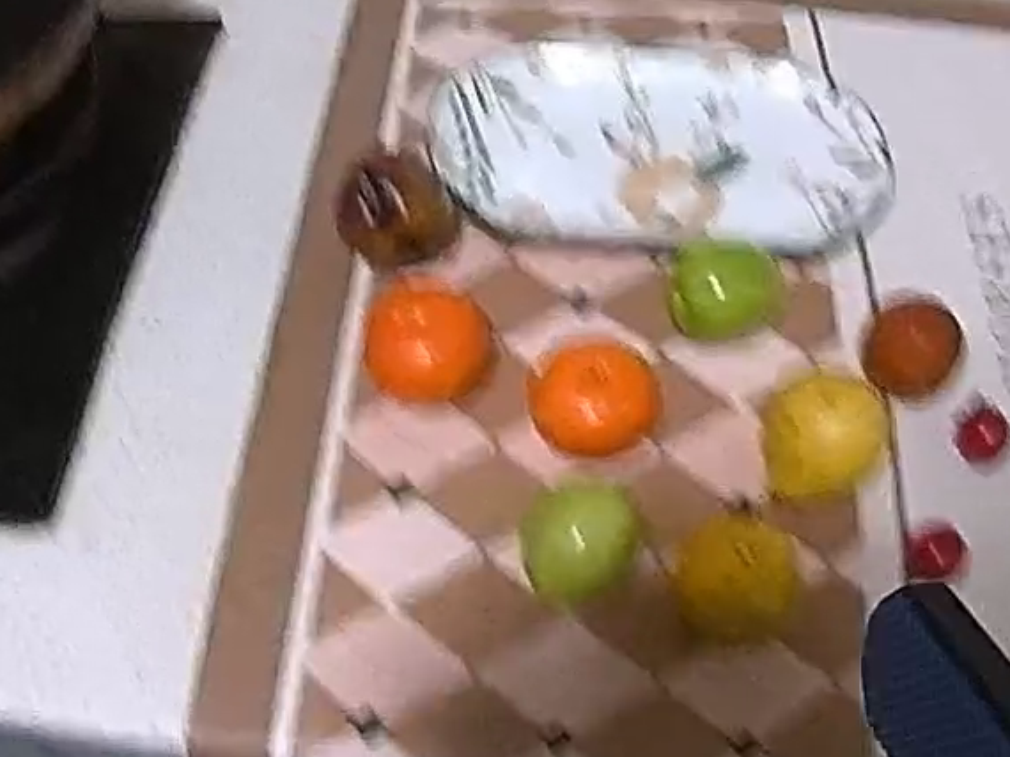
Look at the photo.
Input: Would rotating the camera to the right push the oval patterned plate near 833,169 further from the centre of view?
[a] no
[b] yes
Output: [a]
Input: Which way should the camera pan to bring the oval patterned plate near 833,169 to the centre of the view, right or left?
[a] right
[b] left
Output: [a]
